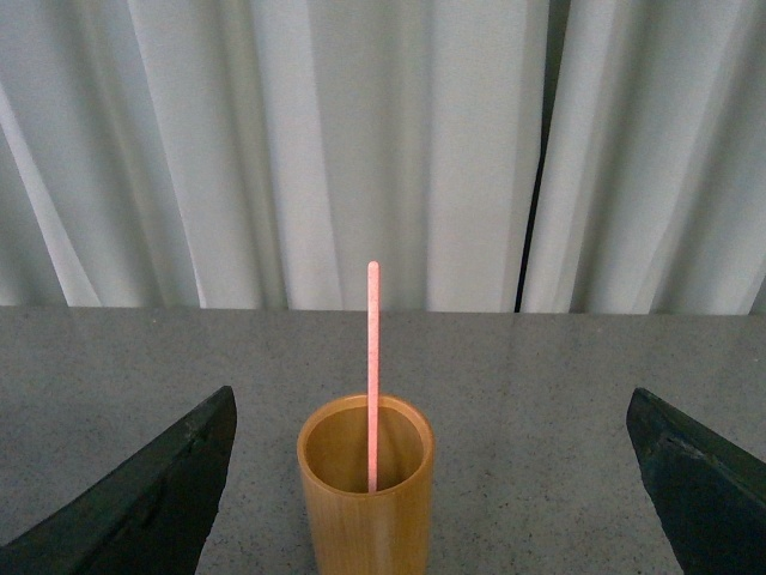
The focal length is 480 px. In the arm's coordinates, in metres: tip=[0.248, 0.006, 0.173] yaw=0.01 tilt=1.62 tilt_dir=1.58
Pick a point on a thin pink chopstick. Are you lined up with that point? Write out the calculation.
Thin pink chopstick: pixel (374, 270)
Where the gripper would land if lowered straight down: below the picture
Gap right in the picture ≈ -0.016 m
Gap up in the picture ≈ 0.189 m
Picture right, in the arm's axes = (cos(yaw), sin(yaw)) = (cos(0.01), sin(0.01)) = (1.000, 0.010)
Picture up, in the arm's axes = (-sin(yaw), cos(yaw)) = (-0.010, 1.000)
Move = gap right × picture right + gap up × picture up = -0.016 × (1.000, 0.010) + 0.189 × (-0.010, 1.000) = (-0.018, 0.189) m
Goal = tip + move = (0.248, 0.006) + (-0.018, 0.189) = (0.230, 0.195) m
Distance to move = √((-0.018)² + 0.189²) = 0.190 m
Lined up (within 0.02 m)? 0.190 ≥ 0.02, so no
